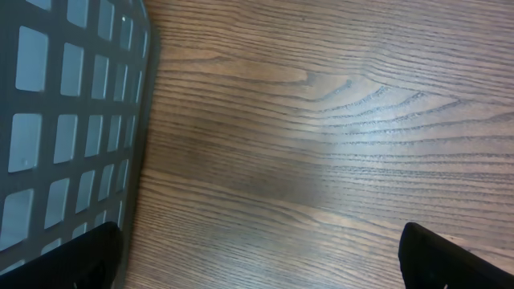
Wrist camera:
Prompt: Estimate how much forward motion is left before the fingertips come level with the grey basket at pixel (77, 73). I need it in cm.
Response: Around 7.3 cm

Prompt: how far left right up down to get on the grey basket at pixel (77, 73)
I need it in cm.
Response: 9.8 cm to the left, then 4.5 cm up

